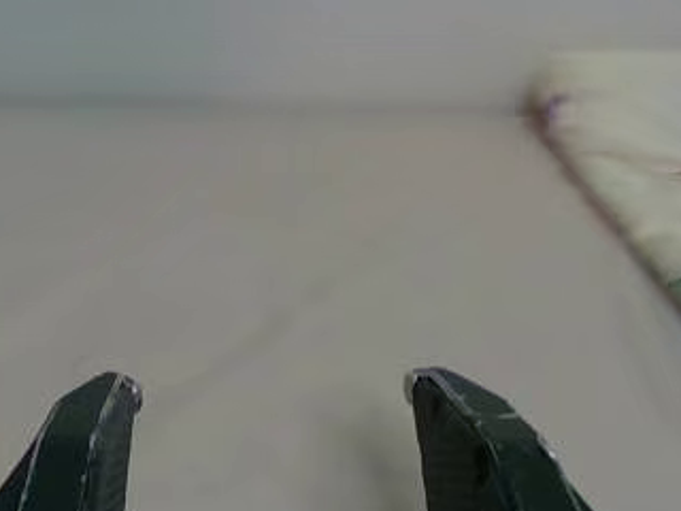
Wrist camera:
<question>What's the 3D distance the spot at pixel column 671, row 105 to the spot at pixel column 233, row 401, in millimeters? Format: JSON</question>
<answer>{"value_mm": 599}</answer>
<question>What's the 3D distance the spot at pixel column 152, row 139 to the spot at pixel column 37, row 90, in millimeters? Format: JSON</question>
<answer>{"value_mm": 147}</answer>
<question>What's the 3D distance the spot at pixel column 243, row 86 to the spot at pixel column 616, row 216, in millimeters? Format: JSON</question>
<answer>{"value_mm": 391}</answer>
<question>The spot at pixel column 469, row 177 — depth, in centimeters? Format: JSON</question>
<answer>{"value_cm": 89}</answer>
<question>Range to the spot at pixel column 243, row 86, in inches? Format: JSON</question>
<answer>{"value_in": 37}</answer>
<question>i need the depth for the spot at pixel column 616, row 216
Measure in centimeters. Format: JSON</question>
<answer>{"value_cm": 84}</answer>
